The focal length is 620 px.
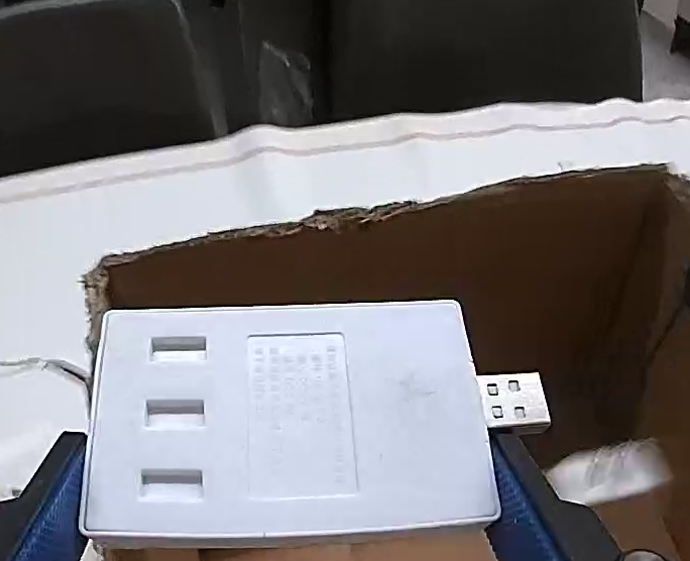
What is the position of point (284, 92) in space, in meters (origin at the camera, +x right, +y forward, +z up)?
(-0.156, 1.608, 0.505)

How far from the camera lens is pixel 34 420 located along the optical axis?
12.16 inches

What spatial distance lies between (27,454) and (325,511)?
264 millimetres

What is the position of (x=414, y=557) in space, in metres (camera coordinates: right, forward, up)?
(0.033, 0.259, -0.124)

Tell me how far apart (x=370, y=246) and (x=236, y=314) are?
9.4cm

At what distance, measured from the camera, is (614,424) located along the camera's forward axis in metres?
0.30

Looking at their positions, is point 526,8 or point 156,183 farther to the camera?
point 526,8

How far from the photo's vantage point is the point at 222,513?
0.312ft

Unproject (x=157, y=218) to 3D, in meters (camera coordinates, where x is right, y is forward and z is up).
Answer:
(-0.134, 0.429, 0.045)

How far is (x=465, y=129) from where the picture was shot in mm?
509

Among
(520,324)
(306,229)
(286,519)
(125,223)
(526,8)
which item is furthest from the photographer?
(526,8)

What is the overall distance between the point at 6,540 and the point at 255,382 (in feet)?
0.17

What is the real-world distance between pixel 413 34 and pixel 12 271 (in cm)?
48.0

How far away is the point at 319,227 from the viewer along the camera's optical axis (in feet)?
0.63

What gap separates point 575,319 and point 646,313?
1.36 inches

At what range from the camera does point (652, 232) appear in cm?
24.4

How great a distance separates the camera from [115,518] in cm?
9.2

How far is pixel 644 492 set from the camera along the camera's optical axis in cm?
27.4

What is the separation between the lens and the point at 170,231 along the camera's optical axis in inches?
16.52

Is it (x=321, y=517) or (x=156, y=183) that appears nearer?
(x=321, y=517)

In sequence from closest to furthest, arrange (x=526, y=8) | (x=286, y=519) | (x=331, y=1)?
(x=286, y=519)
(x=526, y=8)
(x=331, y=1)

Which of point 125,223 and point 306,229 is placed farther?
point 125,223

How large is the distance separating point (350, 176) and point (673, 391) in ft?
0.94
